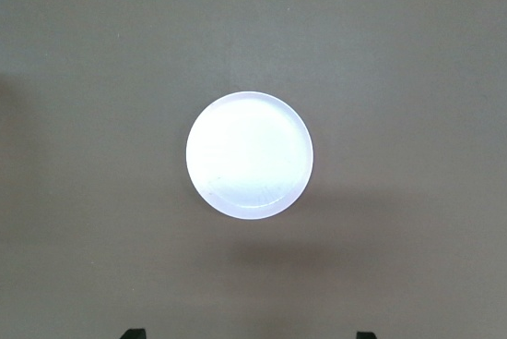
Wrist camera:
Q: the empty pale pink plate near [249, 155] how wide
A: 18.6 cm
